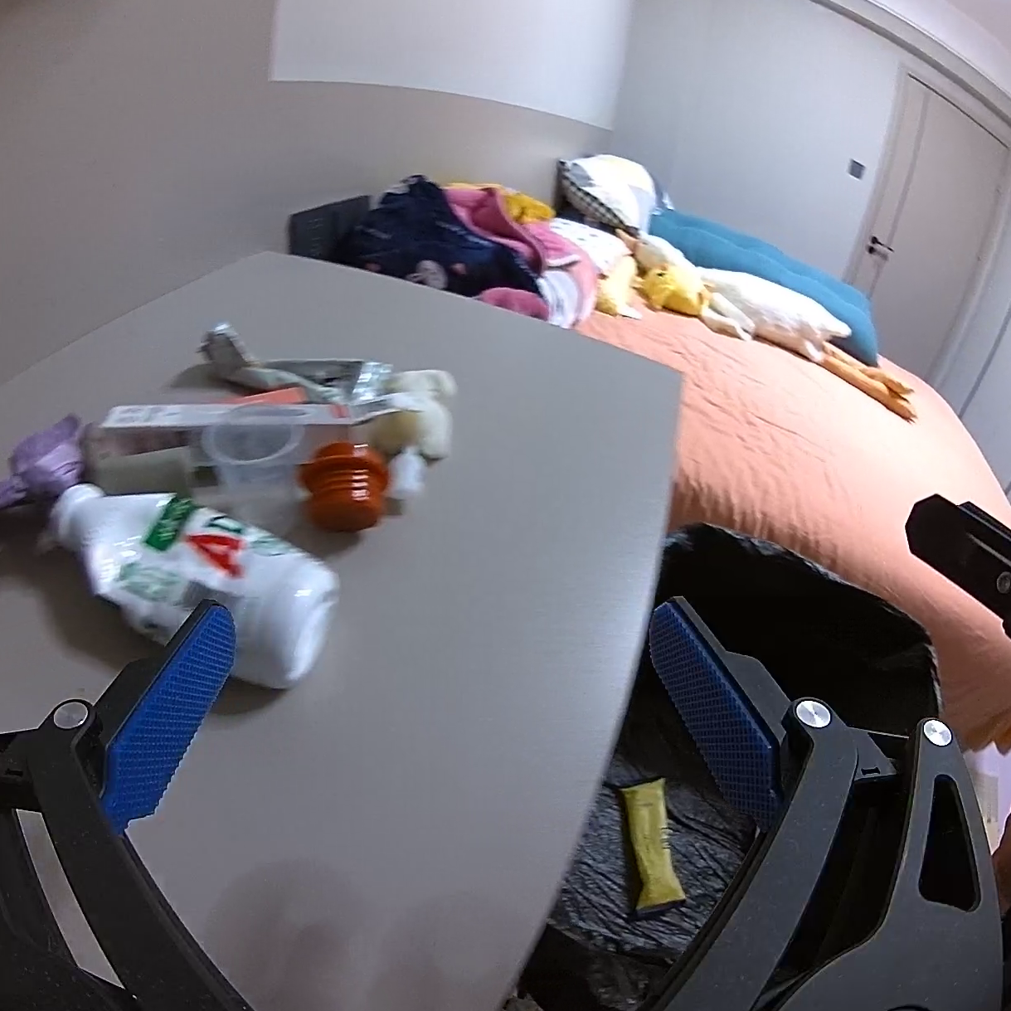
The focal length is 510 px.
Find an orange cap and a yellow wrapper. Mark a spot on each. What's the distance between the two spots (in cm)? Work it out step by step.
Orange cap: at (348, 485), depth ~ 23.4 cm
Yellow wrapper: at (651, 850), depth ~ 35.6 cm
Difference in the image plane ~ 42.0 cm
Depth difference = 35.6 - 23.4 = 12.2 cm
Total distance = sqrt(difference in the image plane**2 + depth difference**2) = sqrt(42.0**2 + 12.2**2) = 43.7 cm
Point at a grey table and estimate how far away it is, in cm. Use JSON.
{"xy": [444, 527], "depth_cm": 26.4}
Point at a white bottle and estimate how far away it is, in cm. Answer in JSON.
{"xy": [211, 585], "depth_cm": 17.8}
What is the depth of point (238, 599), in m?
0.17
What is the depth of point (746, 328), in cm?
133.5
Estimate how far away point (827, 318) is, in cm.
127.7
